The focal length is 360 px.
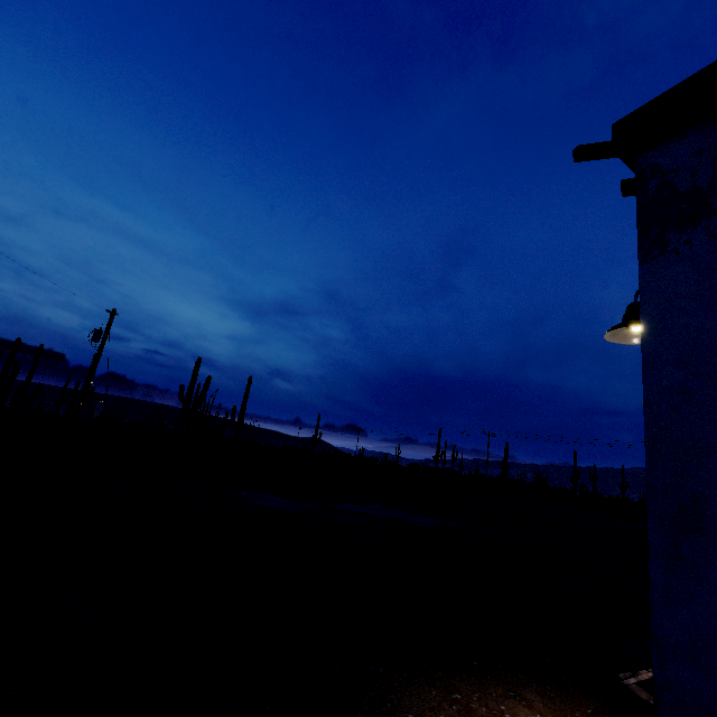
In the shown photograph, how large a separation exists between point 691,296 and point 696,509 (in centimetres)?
100

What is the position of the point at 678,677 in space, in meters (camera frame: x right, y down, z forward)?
(1.32, 1.31, 1.48)

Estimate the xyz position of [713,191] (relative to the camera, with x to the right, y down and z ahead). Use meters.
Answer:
(1.79, -0.84, 1.81)

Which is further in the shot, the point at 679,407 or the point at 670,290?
the point at 670,290

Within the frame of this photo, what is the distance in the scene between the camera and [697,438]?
1.62 meters

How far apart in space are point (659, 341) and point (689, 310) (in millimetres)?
185

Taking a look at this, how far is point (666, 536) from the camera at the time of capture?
162cm

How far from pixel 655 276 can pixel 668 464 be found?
3.22ft

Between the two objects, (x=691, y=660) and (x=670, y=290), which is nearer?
(x=691, y=660)

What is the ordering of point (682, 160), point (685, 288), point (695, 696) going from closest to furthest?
1. point (695, 696)
2. point (685, 288)
3. point (682, 160)

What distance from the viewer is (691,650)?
57.7 inches

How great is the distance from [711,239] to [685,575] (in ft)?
5.15

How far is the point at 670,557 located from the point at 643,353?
3.16 feet

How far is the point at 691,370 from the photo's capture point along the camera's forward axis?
1.70 meters

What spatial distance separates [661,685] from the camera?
1513mm

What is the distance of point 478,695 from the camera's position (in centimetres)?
350

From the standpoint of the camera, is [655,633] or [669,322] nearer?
[655,633]

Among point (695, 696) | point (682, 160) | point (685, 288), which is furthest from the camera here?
point (682, 160)

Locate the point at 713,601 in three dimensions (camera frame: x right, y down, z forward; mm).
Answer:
(1434, 981, 1450)

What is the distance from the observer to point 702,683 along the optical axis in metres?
1.42

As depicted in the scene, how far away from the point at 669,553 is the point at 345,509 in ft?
52.8

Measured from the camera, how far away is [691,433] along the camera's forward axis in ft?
5.38

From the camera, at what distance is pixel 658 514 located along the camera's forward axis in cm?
167
